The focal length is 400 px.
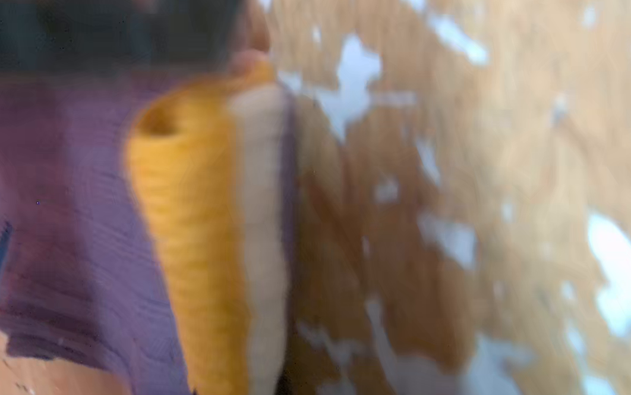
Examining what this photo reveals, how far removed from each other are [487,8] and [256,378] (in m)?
0.070

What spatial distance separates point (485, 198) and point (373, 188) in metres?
0.018

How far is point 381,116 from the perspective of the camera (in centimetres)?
7.5

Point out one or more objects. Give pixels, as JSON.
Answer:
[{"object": "yellow cuff", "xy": [186, 206]}, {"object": "purple sock", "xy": [57, 187]}]

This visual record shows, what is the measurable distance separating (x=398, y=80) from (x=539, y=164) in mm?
24

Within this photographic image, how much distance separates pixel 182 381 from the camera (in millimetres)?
117

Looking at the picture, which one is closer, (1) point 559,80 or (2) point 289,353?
(1) point 559,80

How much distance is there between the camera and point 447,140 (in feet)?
0.235

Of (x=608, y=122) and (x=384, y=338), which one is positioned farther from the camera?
(x=384, y=338)

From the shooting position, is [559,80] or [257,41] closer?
[559,80]

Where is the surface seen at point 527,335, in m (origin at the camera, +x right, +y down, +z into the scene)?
(0.032, 0.019, 0.074)

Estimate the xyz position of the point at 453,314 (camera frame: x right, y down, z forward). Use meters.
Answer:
(0.023, 0.018, 0.078)

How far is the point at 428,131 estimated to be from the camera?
7.3cm

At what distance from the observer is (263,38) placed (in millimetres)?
83

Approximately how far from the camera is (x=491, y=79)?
0.067 meters

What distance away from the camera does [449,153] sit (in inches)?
2.83

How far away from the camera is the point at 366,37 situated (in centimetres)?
7.3
